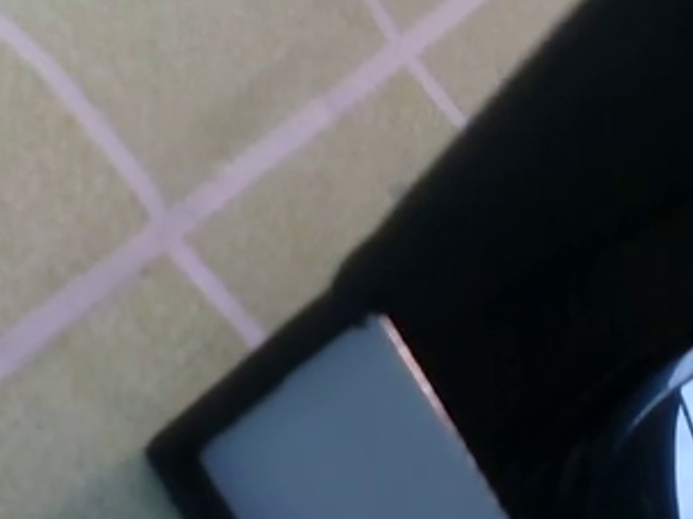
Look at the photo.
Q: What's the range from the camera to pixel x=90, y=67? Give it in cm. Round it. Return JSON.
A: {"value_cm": 14}
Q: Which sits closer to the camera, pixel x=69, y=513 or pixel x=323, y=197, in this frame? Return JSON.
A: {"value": "pixel x=69, y=513"}
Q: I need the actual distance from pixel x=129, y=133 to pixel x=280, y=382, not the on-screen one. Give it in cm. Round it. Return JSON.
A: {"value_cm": 4}
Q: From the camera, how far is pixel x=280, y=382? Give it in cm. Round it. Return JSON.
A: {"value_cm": 11}
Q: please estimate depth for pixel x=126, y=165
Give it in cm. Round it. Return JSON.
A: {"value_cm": 14}
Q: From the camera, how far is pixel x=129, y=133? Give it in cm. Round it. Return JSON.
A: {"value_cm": 14}
